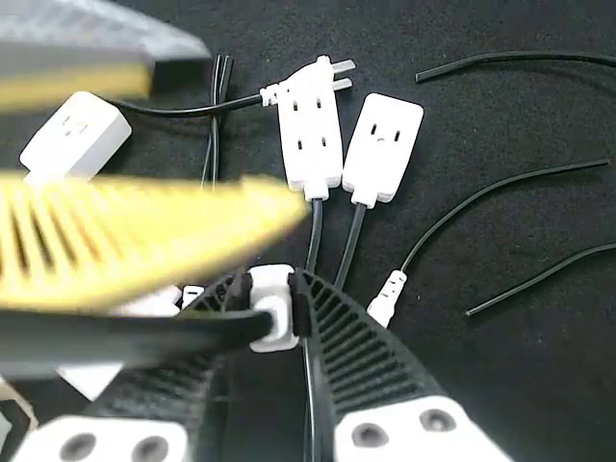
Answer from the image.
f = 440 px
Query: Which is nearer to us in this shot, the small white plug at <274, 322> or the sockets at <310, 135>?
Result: small white plug
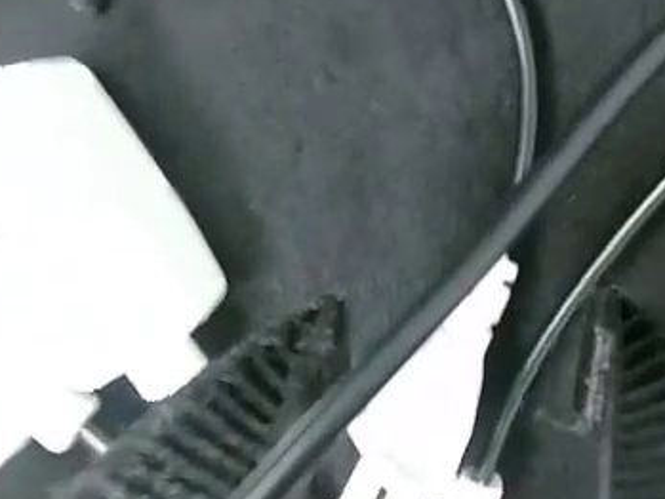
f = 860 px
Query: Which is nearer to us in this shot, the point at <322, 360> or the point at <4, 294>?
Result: point at <322, 360>
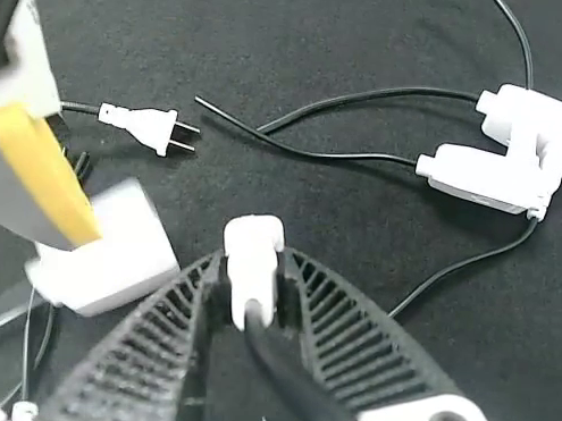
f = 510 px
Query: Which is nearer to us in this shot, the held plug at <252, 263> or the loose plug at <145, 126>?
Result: held plug
